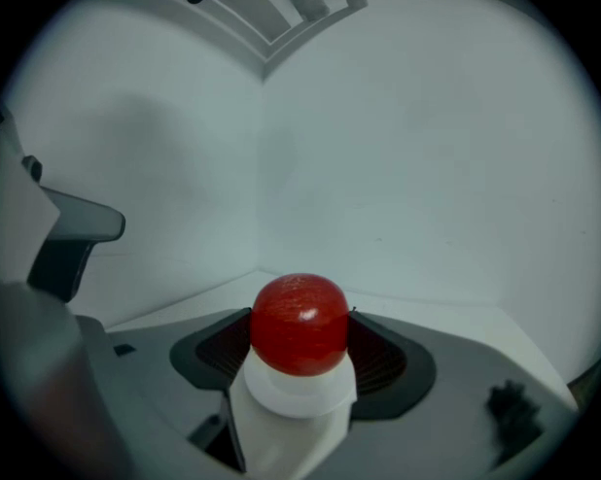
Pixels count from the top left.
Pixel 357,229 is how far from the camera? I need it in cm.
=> Maybe 35.3 cm.
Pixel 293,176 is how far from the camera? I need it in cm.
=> Maybe 42.5 cm.
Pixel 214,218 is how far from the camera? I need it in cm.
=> Maybe 39.1 cm.
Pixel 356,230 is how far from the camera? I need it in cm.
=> Maybe 35.5 cm.
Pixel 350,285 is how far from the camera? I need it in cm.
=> Maybe 38.1 cm.
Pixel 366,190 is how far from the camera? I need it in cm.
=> Maybe 32.9 cm.
